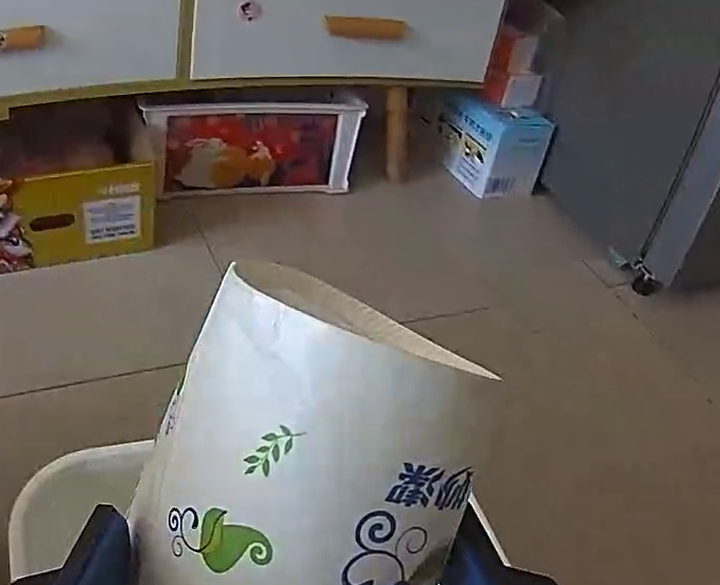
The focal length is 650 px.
Distance from point (422, 103) to point (174, 300)? [centimeters] Answer in a sentence.
I'd say 68.2 centimeters.
Is point (174, 300) nearer the camera than point (422, 103), or is it the reverse? Answer in a sentence.
Point (174, 300) is the nearer one.
Depth to point (591, 402), please. [centimeters] Answer in a sentence.
Its depth is about 79.5 centimeters.
Would you say point (380, 551) or point (60, 17) is farther from the camera? Answer in a sentence.
Point (60, 17) lies farther out.
Tell me the distance from the camera to point (81, 203). [centimeters] Answer in a sentence.
The camera is 75.8 centimeters from point (81, 203).
What is the distance between the camera and point (685, 80)? [centimeters] Tell me briefly.
Roughly 85.6 centimeters.
how far point (685, 80) from point (380, 551)
[centimeters] Tell me briefly.
97.9 centimeters
